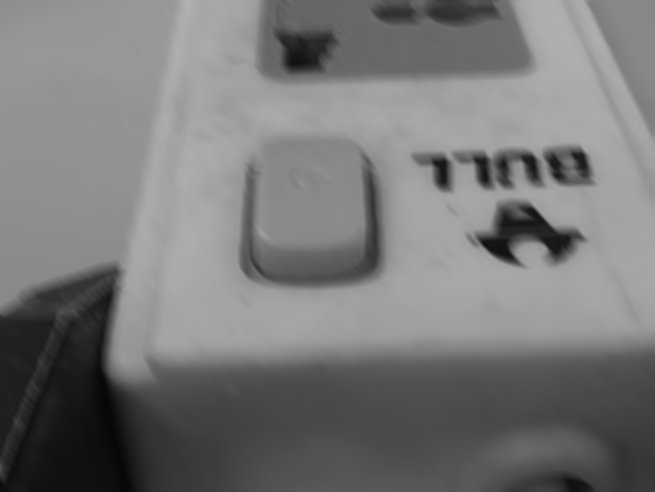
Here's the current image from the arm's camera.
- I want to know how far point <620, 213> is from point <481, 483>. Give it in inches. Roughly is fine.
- 1 inch
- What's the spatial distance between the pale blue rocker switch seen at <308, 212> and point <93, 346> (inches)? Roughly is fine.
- 1 inch
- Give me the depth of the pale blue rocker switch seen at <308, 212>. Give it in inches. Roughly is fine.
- 3 inches
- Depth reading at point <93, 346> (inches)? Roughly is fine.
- 3 inches
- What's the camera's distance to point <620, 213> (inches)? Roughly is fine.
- 3 inches
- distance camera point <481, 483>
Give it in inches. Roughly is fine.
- 3 inches
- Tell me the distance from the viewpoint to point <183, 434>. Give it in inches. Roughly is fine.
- 3 inches
